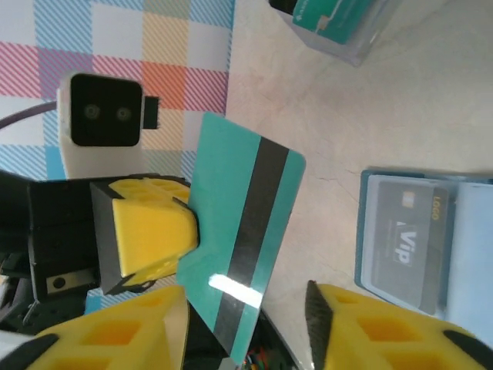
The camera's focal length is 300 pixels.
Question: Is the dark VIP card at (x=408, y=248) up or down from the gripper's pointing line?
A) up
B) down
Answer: B

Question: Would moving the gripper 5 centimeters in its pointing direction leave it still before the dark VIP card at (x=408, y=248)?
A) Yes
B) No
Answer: A

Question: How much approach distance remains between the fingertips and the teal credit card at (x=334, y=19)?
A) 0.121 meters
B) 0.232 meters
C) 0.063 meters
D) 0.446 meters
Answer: B

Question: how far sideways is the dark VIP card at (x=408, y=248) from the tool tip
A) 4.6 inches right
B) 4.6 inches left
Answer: A

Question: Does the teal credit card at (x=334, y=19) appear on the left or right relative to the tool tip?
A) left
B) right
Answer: B

